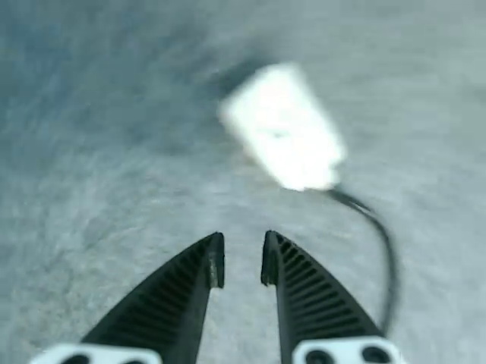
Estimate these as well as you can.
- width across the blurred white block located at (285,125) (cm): 4.1
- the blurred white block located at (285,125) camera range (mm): 163
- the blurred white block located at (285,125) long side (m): 0.067
